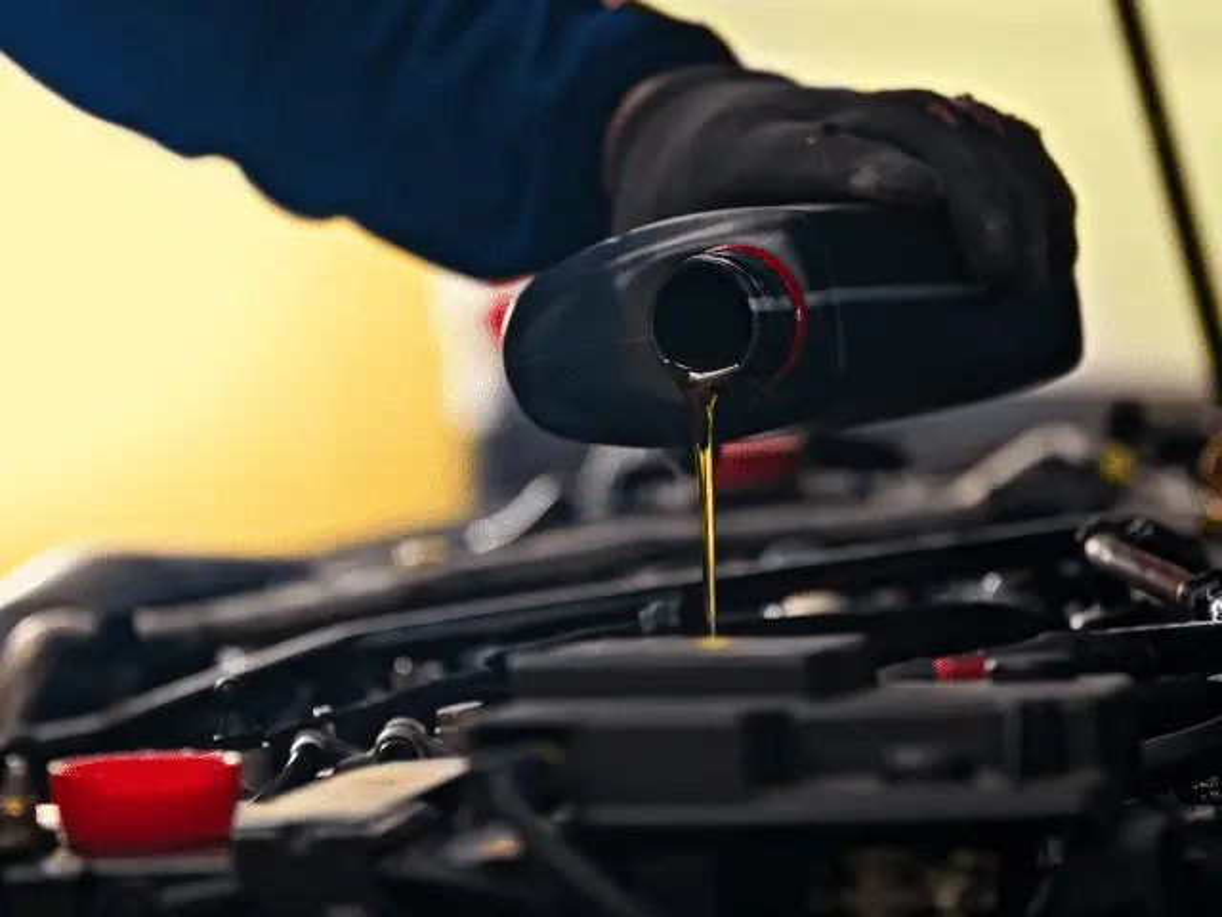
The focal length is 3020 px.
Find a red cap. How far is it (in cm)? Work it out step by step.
Location: (146, 801)
Endpoints: (58, 807), (239, 795)
Size in the image = √((239 - 58)² + (807 - 795)²) = 181 px
True size ≈ 5.0 cm
Depth = focal length × true size / size in the image = 3020 × 5.0 / 181 = 83.4 cm
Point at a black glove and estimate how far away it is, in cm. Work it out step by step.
Location: (844, 163)
Endpoints: (615, 125), (1074, 201)
Size in the image = √((1074 - 615)² + (201 - 125)²) = 465 px
True size ≈ 15.9 cm
Depth = focal length × true size / size in the image = 3020 × 15.9 / 465 = 103.3 cm
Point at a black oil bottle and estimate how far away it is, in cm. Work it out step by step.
Location: (778, 325)
Endpoints: (508, 342), (1075, 308)
Size in the image = √((1075 - 508)² + (342 - 308)²) = 568 px
True size ≈ 18.4 cm
Depth = focal length × true size / size in the image = 3020 × 18.4 / 568 = 97.8 cm
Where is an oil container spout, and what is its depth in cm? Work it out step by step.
Location: (728, 319)
Endpoints: (650, 327), (804, 310)
Size in the image = √((804 - 650)² + (327 - 310)²) = 155 px
True size ≈ 4.8 cm
Depth = focal length × true size / size in the image = 3020 × 4.8 / 155 = 93.5 cm
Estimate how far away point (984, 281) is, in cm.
100.6
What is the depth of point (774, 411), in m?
1.002
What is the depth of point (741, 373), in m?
0.929
